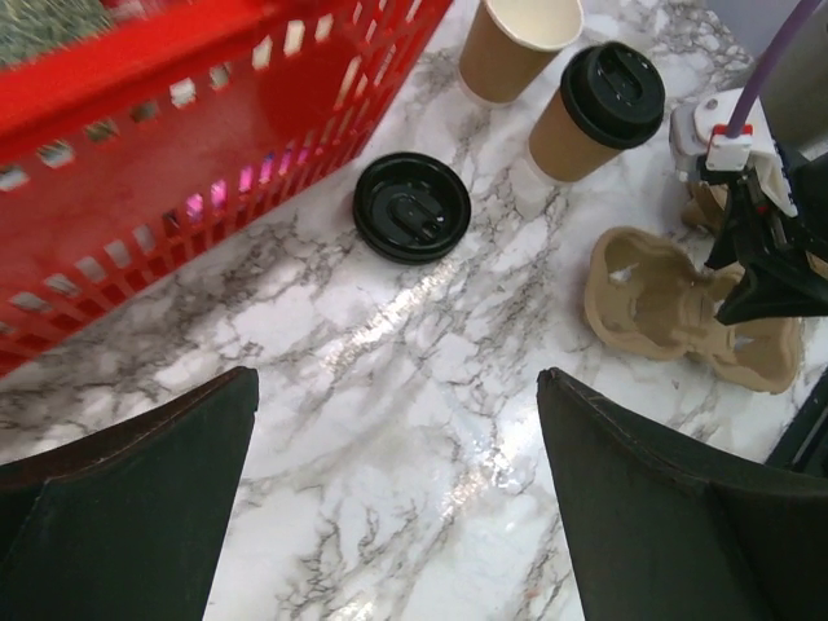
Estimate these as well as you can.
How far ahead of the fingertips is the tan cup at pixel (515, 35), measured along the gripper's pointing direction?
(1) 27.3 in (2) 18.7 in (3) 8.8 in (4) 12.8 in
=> 4
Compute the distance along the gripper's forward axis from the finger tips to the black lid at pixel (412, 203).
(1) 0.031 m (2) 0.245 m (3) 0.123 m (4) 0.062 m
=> 2
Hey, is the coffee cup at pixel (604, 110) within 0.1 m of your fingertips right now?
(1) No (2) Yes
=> 1
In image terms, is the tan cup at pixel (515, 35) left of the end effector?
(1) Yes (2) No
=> 2
